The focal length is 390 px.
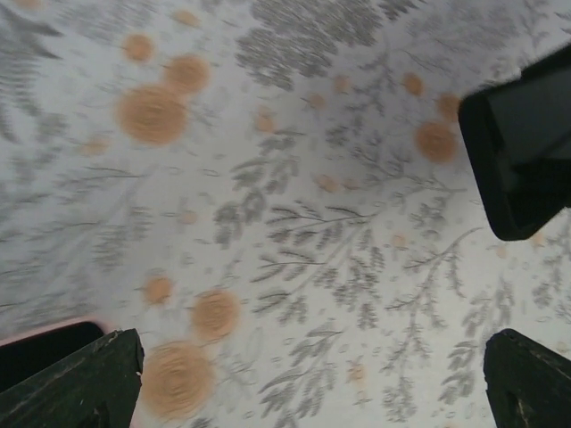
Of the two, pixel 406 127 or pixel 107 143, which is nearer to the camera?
pixel 107 143

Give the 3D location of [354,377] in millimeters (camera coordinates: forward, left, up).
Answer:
(245, -45, -105)

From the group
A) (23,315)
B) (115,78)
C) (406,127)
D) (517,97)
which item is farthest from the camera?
(406,127)

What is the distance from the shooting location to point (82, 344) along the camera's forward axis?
21.2cm

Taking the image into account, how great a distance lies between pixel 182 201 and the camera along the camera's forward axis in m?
0.257

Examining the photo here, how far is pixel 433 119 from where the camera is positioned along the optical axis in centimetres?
31.9

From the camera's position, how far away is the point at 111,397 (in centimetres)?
8.6

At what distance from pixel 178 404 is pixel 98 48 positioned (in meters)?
0.243

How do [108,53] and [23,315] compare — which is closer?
[23,315]

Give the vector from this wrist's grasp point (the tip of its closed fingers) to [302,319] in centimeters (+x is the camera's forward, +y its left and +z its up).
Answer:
(15.4, -0.4, -3.4)

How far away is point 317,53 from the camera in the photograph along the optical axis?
12.37 inches

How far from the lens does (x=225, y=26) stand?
0.999ft

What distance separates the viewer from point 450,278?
279mm

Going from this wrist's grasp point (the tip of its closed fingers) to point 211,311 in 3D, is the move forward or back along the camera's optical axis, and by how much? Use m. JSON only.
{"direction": "forward", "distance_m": 0.145}

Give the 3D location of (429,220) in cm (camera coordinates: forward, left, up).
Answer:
(29.0, -11.0, -0.5)

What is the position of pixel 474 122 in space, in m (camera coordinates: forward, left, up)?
(0.175, -0.088, 0.043)

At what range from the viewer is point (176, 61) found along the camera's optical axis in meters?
0.286

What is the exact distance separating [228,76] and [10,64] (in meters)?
0.142

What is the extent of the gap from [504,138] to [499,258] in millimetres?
143

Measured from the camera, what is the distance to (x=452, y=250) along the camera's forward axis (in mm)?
286

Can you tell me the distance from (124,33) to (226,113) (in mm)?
95

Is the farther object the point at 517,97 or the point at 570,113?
the point at 570,113

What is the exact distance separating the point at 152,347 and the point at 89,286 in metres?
0.051

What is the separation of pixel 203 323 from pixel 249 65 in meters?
0.192

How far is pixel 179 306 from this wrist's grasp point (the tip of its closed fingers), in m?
0.161

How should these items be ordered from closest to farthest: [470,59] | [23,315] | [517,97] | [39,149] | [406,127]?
[517,97] < [23,315] < [39,149] < [406,127] < [470,59]

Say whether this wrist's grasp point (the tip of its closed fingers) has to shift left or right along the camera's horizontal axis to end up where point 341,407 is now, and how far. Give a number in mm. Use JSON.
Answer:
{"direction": "right", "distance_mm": 28}
